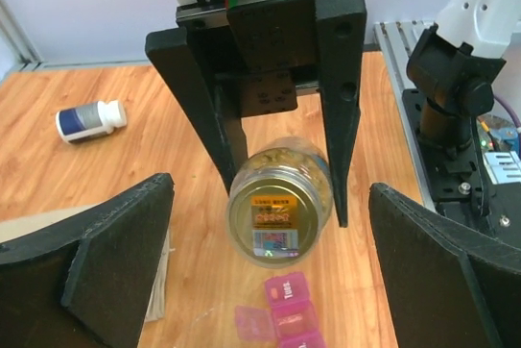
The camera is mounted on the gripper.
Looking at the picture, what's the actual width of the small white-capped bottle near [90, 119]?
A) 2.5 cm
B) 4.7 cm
B

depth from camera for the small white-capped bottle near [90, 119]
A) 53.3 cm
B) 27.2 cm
A

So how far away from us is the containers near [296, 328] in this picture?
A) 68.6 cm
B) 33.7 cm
B

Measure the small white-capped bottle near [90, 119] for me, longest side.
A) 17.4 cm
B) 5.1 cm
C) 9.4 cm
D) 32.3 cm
C

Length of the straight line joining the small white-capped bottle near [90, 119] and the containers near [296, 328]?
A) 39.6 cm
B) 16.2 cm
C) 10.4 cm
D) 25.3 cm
A

